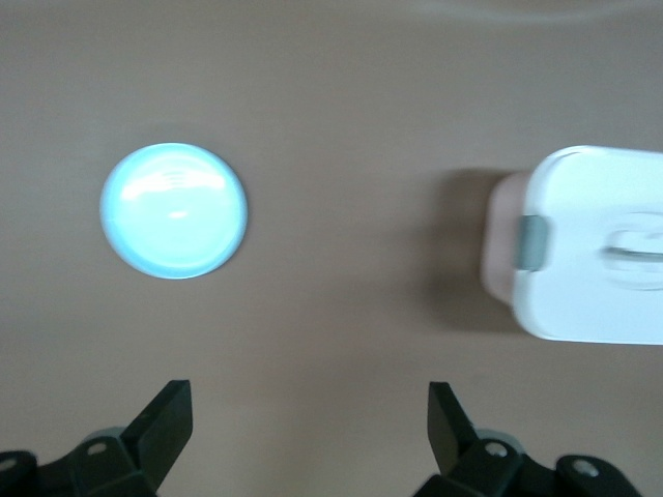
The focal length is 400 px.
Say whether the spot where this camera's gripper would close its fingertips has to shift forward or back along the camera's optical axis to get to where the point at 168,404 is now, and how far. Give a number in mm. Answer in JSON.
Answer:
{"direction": "back", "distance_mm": 33}

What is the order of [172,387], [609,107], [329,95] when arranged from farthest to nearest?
1. [609,107]
2. [329,95]
3. [172,387]

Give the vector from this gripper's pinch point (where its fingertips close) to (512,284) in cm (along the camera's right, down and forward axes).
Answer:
(24.1, -2.2, 35.6)

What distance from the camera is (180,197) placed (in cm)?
55.5

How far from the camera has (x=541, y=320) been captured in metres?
0.482

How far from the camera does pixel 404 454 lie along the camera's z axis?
65.4cm

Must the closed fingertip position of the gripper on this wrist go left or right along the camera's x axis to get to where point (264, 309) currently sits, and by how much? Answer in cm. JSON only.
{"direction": "left", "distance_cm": 9.4}

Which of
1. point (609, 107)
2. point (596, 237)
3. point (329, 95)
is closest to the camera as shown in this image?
point (596, 237)

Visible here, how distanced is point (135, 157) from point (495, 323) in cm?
58.9

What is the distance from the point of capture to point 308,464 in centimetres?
63.6

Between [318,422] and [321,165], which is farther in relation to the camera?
[318,422]

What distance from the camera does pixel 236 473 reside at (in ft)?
2.047

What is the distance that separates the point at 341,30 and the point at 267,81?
12.5cm

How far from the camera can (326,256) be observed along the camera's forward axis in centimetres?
59.7

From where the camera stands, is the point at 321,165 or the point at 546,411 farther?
the point at 546,411

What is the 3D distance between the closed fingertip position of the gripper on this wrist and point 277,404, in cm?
49.0

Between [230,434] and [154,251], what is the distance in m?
0.301

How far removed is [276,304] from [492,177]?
1.249 feet

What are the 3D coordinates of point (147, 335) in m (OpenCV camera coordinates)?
(-0.272, 0.121, 0.581)

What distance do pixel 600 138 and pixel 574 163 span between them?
0.745ft

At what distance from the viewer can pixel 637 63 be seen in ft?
2.018

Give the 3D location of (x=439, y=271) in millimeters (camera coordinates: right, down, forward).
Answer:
(162, 29, 621)

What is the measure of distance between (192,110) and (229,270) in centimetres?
22.9

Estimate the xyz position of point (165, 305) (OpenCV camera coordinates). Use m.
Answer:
(-0.245, 0.077, 0.578)

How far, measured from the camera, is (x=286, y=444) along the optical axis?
0.628m

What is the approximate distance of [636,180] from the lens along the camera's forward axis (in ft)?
1.568

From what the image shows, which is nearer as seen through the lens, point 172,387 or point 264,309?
point 172,387
